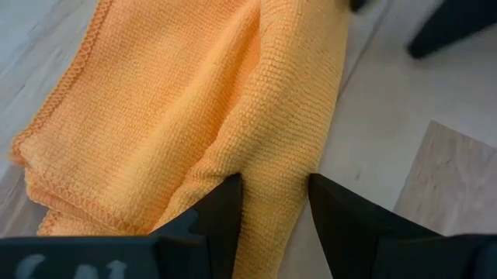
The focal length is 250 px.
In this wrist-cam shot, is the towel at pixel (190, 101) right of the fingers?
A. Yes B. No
B. No
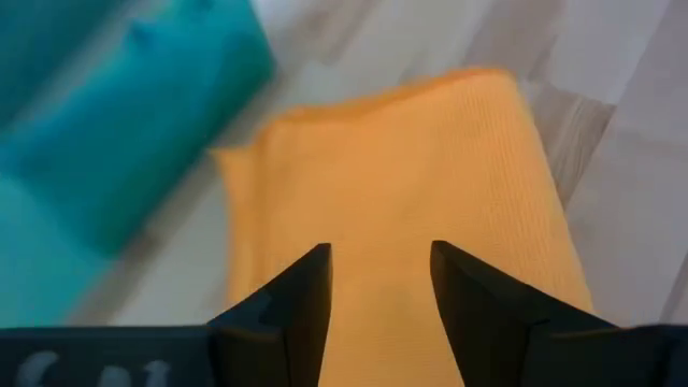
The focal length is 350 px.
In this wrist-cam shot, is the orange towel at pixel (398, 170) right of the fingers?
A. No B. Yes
B. Yes
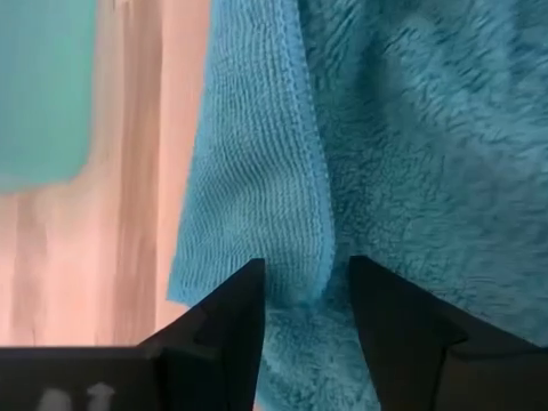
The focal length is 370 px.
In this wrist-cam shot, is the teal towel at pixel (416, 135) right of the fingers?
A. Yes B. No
A. Yes
